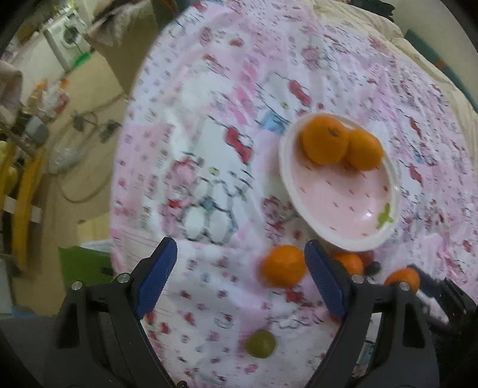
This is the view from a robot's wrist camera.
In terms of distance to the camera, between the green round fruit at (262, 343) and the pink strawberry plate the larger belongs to the pink strawberry plate.
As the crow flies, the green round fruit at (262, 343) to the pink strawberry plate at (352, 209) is 19.2 centimetres.
